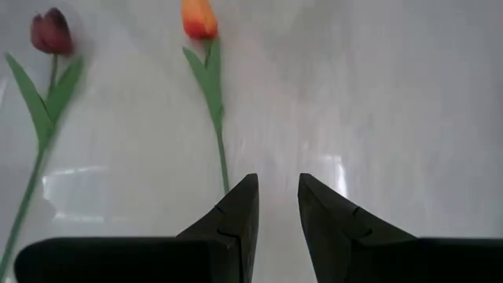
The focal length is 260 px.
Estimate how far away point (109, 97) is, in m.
0.28
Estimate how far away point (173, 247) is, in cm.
3.5
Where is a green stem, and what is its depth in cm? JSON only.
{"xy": [28, 192], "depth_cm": 26.4}
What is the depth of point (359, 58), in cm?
25.7
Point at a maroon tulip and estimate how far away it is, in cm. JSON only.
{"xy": [51, 38], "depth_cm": 28.3}
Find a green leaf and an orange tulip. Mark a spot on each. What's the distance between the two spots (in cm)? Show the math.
Green leaf: pixel (58, 97), depth ≈ 29.0 cm
Orange tulip: pixel (198, 16), depth ≈ 26.5 cm
Gap in the image plane ≈ 18.5 cm
Depth gap = 29.0 - 26.5 = 2.5 cm
Total distance = √(gap in the image plane² + depth gap²) = √(18.5² + 2.5²) = 18.7 cm
